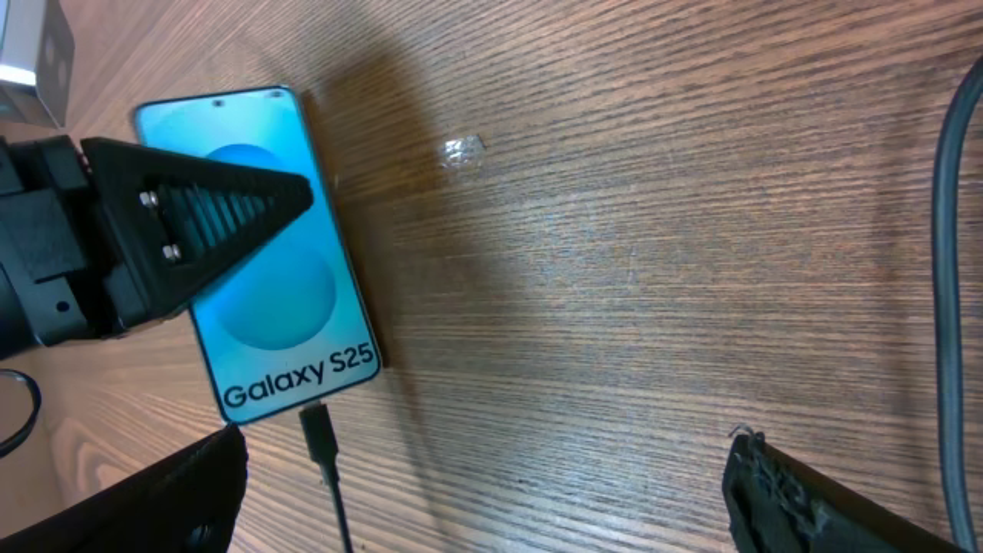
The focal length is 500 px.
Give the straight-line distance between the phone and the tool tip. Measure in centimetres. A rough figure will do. 15 centimeters
